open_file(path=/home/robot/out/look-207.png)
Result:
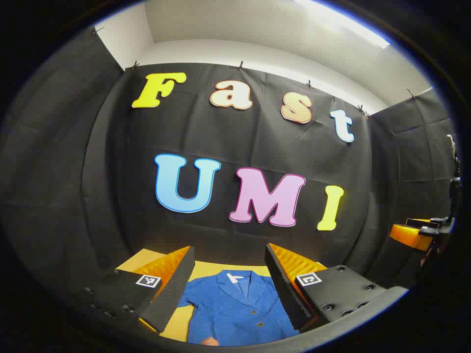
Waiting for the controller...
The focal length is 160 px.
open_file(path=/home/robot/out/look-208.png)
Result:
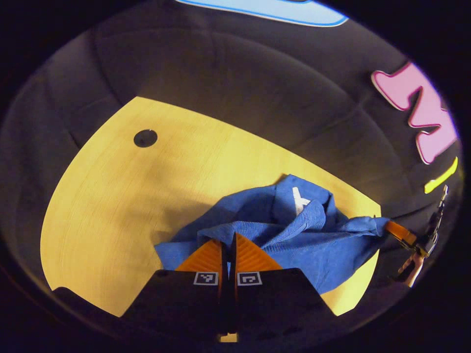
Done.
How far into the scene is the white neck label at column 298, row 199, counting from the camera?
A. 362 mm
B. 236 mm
A

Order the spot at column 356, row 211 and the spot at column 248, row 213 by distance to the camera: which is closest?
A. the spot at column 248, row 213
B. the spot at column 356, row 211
A

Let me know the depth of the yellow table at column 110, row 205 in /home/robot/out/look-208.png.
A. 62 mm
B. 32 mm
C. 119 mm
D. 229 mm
D

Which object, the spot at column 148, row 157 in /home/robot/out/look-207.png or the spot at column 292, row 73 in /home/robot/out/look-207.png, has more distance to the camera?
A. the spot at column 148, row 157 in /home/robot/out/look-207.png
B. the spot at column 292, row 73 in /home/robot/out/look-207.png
B

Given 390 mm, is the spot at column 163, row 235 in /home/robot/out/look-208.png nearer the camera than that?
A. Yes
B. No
A

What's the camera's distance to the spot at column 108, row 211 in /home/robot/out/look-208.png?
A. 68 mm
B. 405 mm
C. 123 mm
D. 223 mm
D

